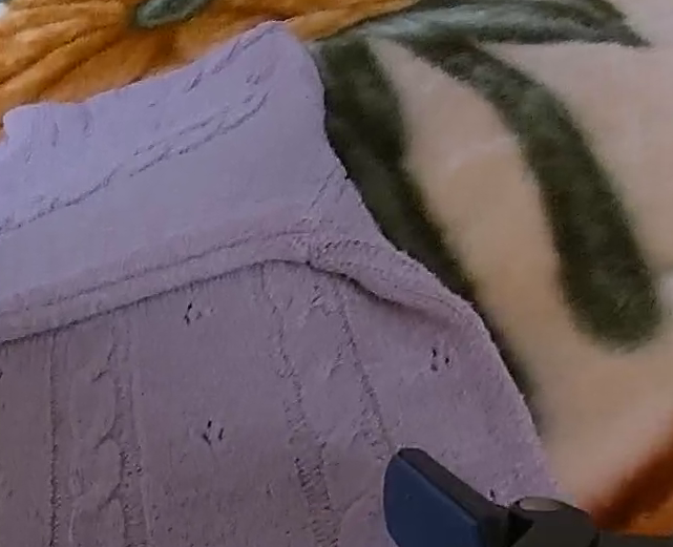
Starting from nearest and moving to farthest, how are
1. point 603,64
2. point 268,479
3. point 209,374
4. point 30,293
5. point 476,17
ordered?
point 268,479, point 209,374, point 30,293, point 603,64, point 476,17

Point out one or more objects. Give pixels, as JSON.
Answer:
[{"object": "lilac cable-knit cardigan", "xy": [155, 291]}]

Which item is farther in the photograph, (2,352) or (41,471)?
(2,352)

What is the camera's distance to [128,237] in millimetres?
273

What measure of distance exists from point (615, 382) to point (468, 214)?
0.083 m

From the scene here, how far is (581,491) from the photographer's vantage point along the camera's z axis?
0.197 m

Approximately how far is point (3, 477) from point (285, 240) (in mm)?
117

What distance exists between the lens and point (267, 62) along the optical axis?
372mm

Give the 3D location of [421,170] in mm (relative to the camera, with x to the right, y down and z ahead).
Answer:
(32, -38, 293)

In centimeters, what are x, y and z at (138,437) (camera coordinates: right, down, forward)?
(-5.7, 4.8, 22.3)

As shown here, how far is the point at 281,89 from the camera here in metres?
0.335

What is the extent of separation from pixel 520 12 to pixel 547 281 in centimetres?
18.7

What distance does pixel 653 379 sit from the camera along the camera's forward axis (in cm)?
21.7

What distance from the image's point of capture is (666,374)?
8.56 inches

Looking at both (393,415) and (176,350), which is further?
(176,350)

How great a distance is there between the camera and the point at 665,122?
289mm

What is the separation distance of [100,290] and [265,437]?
0.085 m

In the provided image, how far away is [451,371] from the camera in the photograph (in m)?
0.222
